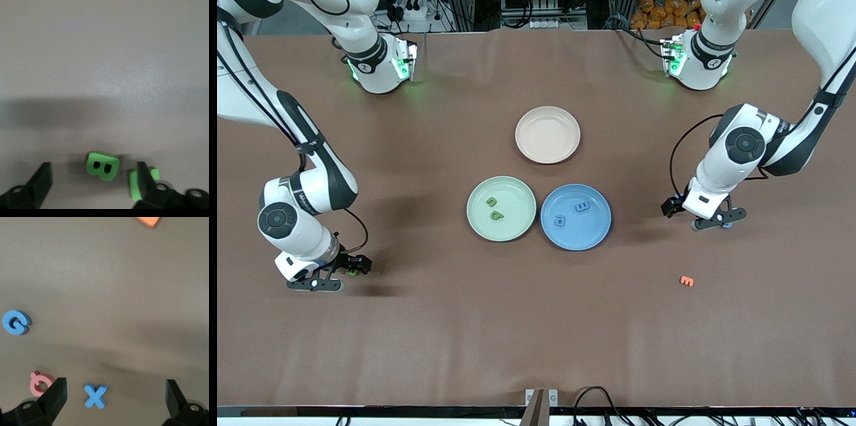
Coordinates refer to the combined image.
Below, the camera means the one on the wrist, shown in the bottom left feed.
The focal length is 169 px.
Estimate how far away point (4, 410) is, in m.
0.242
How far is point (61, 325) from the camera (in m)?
0.223
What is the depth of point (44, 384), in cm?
23.3
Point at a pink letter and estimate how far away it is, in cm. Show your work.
Position in the image: (41, 382)
Endpoints: (30, 390), (46, 374)
Size in pixels = sqrt((46 - 30)^2 + (390 - 374)^2) = 23 px
Real size ≈ 3.0 cm
Depth = focal length * real size / size in pixels = 169 * 3.0 / 23 = 22.0 cm
